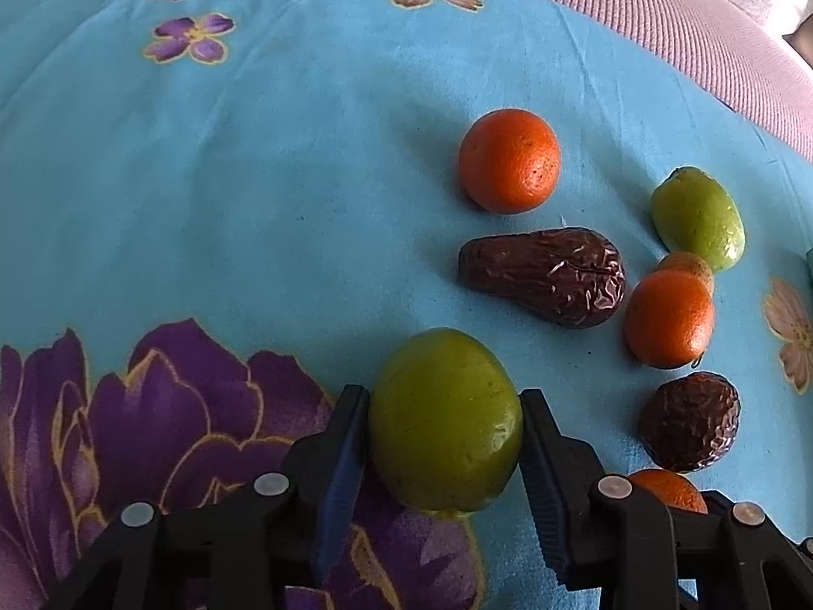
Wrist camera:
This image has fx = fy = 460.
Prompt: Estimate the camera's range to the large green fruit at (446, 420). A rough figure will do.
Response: 10 cm

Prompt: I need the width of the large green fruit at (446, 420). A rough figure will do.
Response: 4 cm

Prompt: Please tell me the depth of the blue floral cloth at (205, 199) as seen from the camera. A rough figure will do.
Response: 13 cm

